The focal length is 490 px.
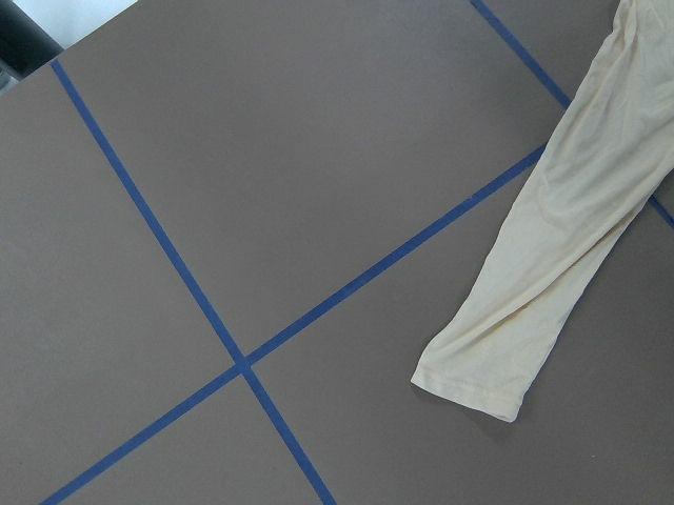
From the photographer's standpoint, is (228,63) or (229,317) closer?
(229,317)

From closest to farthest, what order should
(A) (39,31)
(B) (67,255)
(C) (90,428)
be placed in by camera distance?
(C) (90,428) < (B) (67,255) < (A) (39,31)

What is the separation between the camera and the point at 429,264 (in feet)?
1.518

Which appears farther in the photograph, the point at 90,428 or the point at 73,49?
the point at 73,49

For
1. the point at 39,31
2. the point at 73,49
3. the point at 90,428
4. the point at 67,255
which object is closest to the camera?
the point at 90,428

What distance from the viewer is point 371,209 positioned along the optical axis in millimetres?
476

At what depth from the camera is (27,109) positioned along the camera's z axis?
52.8 cm

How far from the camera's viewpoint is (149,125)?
0.512 metres

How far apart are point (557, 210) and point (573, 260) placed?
0.158 ft

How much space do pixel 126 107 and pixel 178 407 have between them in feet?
1.030

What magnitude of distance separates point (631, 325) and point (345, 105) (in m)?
0.339

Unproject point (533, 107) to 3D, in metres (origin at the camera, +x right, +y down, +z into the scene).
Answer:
(0.192, -0.145, 0.481)

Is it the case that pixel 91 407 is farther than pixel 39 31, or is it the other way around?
pixel 39 31

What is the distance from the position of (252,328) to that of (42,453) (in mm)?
230

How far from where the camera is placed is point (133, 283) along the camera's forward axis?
48.3 centimetres

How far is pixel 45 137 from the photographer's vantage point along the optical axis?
0.520m

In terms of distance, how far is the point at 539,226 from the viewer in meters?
0.454

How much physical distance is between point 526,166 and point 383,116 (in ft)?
0.482

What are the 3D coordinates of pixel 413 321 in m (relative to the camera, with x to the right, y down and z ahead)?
(0.070, 0.061, 0.455)

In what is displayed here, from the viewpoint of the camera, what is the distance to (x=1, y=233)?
0.504m

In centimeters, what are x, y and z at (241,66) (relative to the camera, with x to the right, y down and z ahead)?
(-10.1, -19.9, 51.5)

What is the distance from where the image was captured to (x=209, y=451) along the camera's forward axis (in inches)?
17.66

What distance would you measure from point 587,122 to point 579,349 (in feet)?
0.707
